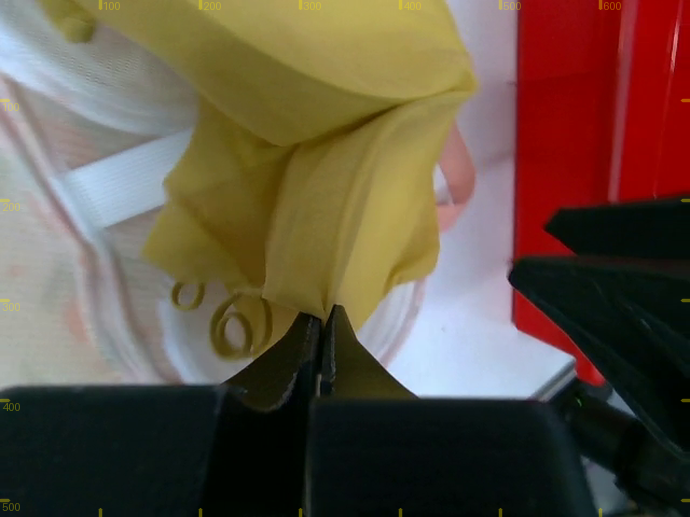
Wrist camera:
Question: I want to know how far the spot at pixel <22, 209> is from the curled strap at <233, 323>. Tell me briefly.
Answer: Approximately 9 centimetres.

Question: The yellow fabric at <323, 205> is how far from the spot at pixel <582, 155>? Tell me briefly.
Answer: I'd say 21 centimetres.

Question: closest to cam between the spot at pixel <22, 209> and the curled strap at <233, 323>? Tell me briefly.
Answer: The spot at pixel <22, 209> is in front.

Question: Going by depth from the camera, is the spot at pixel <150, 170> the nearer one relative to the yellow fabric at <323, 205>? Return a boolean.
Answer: false

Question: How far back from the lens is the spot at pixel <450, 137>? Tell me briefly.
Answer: The camera is 27 centimetres from the spot at pixel <450, 137>.

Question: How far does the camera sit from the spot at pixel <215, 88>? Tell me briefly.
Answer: Looks like 13 centimetres.

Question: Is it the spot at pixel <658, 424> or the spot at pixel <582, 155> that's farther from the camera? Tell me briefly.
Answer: It would be the spot at pixel <582, 155>.

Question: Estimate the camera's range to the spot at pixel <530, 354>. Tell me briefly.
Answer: I'd estimate 40 centimetres.

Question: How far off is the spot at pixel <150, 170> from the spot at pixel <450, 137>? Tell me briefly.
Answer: They're about 19 centimetres apart.

